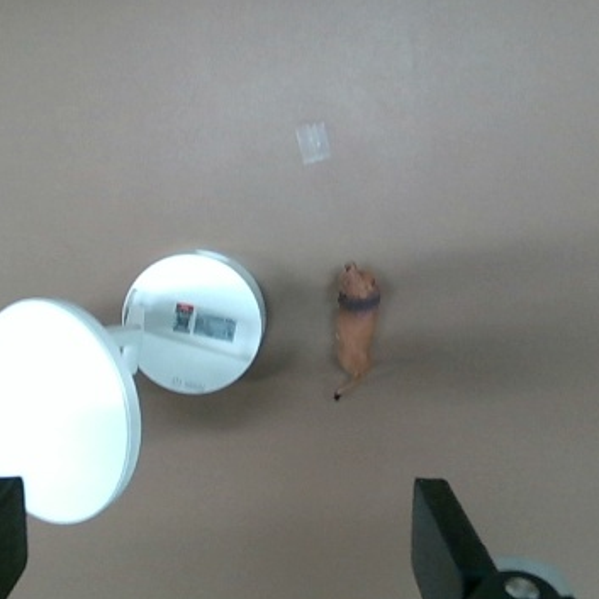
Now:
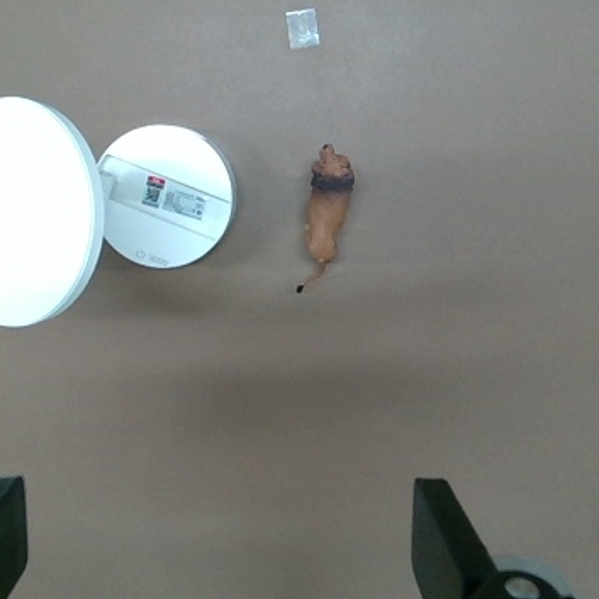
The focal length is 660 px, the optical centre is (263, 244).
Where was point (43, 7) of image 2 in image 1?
[59, 147]
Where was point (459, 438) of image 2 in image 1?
[513, 530]
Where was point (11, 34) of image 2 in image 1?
[30, 176]
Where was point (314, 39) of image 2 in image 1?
[326, 152]
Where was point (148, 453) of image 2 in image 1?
[203, 568]
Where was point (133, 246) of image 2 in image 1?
[168, 374]
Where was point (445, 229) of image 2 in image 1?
[477, 324]
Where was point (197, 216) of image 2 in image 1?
[228, 338]
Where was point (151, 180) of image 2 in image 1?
[180, 307]
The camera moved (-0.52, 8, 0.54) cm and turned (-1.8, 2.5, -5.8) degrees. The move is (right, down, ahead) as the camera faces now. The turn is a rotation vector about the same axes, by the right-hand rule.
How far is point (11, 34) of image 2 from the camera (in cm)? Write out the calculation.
Same point in image 1: (30, 176)
Lens distortion: small
With the camera's turn undone = (30, 176) rotated by (1.8, -2.5, 5.8) degrees = (5, 129)
Parallax in y = 129 − 34 = 95 px
Pixels from centre = 129 − 244 = -115 px
Depth = (focal length × move down − pixels from centre × move ahead) / parallax = (660 × 8 − (-115) × 0.54) / 95 = (5280 − (-62.1)) / 95 = 5342.1 / 95 = 56.2 cm
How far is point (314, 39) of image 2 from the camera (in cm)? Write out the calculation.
Same point in image 1: (326, 152)
Lens distortion: small
With the camera's turn undone = (326, 152) rotated by (1.8, -2.5, 5.8) degrees = (307, 137)
Parallax in y = 137 − 39 = 98 px
Pixels from centre = 137 − 244 = -107 px
Depth = (focal length × move down − pixels from centre × move ahead) / parallax = (660 × 8 − (-107) × 0.54) / 98 = (5280 − (-57.78)) / 98 = 5337.78 / 98 = 54.5 cm
